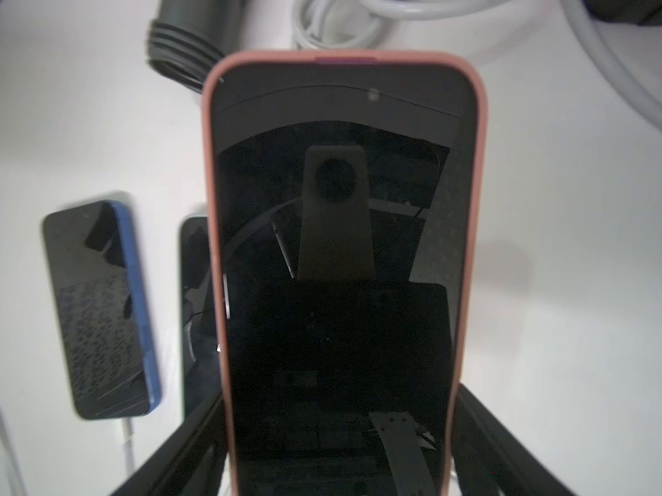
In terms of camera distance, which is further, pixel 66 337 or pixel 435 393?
pixel 66 337

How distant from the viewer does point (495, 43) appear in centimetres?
16.5

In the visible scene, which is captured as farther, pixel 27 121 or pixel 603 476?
pixel 27 121

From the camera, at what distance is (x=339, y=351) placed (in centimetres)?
8.4

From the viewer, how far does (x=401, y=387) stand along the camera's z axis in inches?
3.34

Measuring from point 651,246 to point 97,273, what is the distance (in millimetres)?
358

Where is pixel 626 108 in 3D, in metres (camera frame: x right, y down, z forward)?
(0.170, -0.075, 0.155)

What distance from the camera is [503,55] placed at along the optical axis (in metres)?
0.17

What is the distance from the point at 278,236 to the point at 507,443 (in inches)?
3.06

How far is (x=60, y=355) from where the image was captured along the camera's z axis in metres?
0.22

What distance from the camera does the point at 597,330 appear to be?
16.1 centimetres

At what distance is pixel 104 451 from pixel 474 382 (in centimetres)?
27.6

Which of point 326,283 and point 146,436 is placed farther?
point 146,436

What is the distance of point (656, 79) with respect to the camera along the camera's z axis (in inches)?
5.98

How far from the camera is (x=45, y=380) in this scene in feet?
0.75

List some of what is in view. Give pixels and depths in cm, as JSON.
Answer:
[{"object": "pink case", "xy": [211, 174], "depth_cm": 7.7}]

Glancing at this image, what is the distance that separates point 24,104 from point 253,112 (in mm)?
281

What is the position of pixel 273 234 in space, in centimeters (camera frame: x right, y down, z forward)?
(-1.6, -0.4, 8.0)
